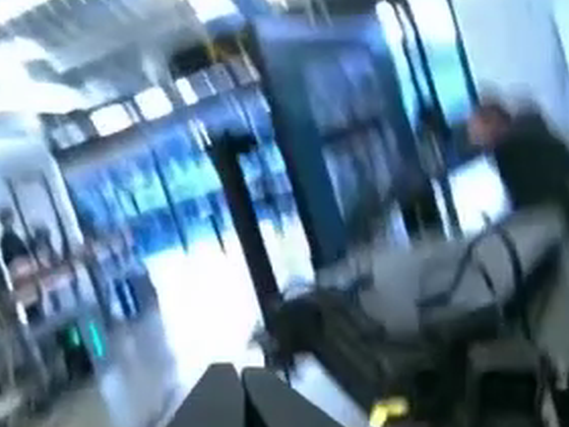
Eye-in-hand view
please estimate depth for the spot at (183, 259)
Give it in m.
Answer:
Approximately 4.918 meters
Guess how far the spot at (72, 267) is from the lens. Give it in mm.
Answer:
Approximately 4674 millimeters
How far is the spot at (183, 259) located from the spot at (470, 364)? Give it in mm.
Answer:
Approximately 4485 millimeters
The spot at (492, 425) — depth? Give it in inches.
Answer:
Approximately 19.3 inches
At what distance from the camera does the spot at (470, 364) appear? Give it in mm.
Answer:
Approximately 533 millimeters
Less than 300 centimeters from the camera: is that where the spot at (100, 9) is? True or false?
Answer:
False
